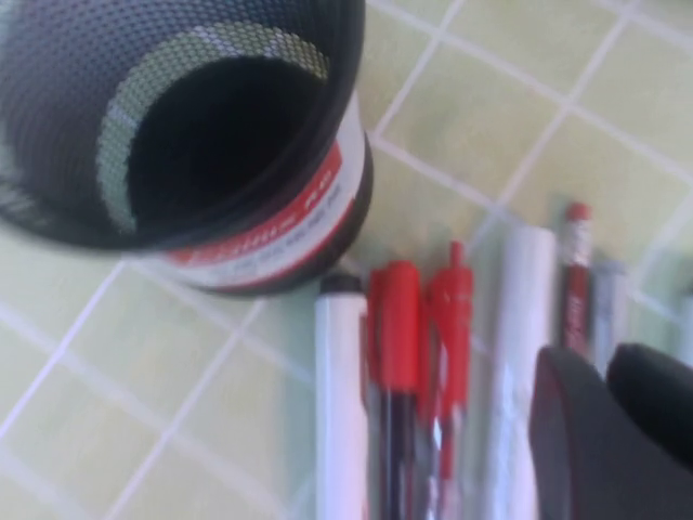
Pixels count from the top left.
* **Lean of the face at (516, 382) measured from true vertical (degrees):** 88°
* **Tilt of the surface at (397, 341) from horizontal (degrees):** 4°
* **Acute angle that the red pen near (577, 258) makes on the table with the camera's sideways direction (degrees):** 84°
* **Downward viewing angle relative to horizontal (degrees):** 80°
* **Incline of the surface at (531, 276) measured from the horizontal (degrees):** 20°
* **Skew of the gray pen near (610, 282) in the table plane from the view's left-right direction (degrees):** 86°
